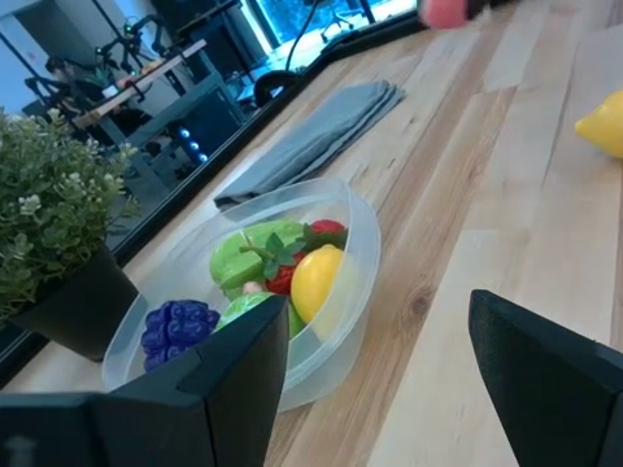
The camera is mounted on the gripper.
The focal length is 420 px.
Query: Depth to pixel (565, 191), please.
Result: 25.5 centimetres
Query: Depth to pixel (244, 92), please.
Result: 389.2 centimetres
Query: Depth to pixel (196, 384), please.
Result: 6.2 centimetres
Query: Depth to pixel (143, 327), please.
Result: 29.0 centimetres
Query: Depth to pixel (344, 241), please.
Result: 27.6 centimetres
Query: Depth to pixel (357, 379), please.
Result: 22.7 centimetres
